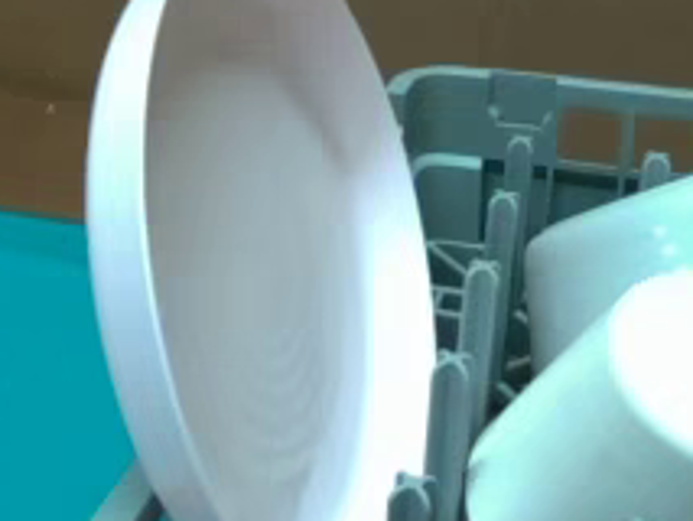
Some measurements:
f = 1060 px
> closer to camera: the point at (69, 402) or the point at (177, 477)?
the point at (177, 477)
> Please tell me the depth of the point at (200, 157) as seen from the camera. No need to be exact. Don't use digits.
twenty-eight centimetres
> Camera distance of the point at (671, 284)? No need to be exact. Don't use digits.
twenty-six centimetres
